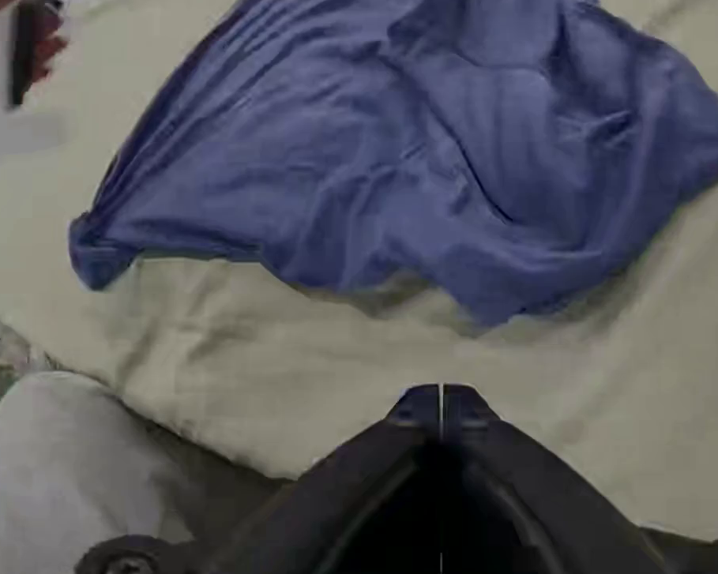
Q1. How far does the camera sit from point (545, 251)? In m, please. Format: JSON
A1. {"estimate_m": 0.216}

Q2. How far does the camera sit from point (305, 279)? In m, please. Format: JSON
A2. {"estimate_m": 0.283}

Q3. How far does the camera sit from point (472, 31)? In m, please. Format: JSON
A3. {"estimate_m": 0.271}

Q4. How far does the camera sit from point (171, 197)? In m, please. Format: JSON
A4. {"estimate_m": 0.354}

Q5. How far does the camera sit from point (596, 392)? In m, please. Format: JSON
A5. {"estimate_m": 0.204}

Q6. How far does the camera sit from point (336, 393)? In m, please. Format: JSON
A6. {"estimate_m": 0.271}

